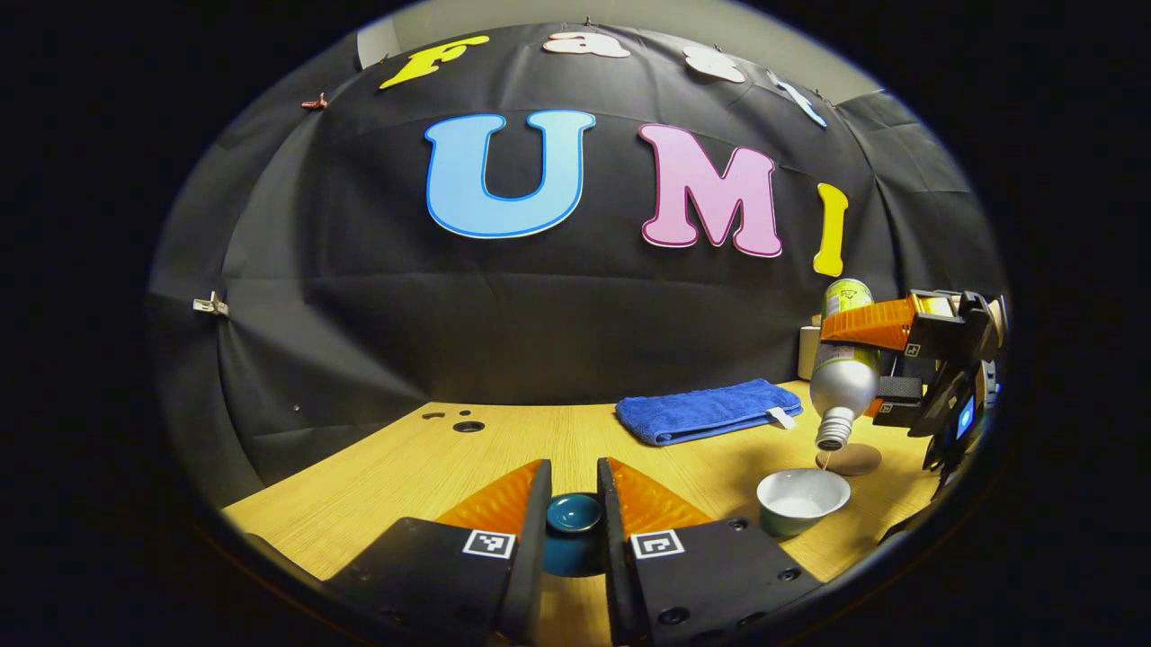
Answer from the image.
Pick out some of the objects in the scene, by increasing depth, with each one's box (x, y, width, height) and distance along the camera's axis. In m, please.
- blue towel: [616, 378, 186, 69], 0.402 m
- blue letter U: [425, 110, 170, 128], 0.426 m
- pink letter M: [638, 124, 144, 133], 0.456 m

